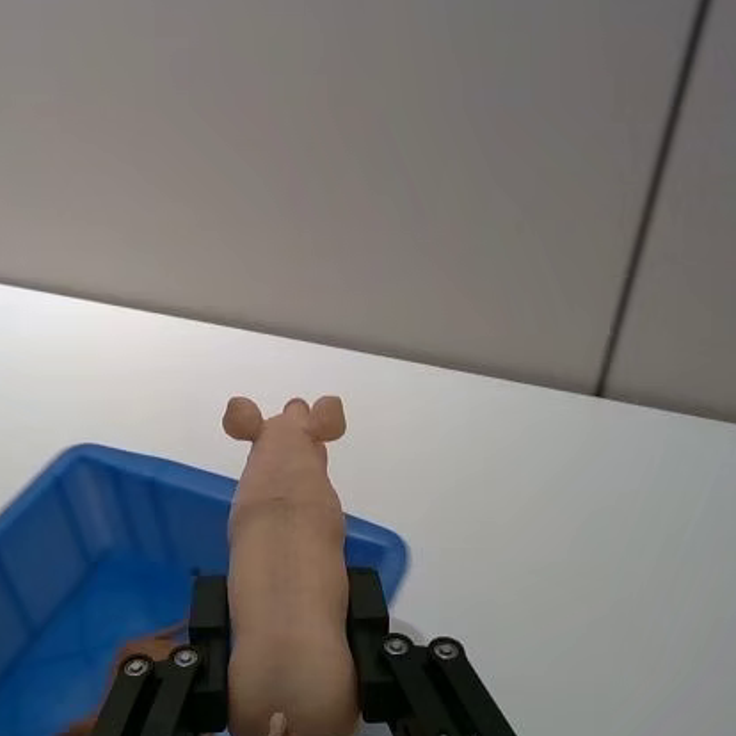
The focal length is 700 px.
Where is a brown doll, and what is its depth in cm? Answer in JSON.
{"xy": [290, 664], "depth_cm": 14.4}
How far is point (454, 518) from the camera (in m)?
0.388
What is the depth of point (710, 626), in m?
0.323
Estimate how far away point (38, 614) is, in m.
0.342
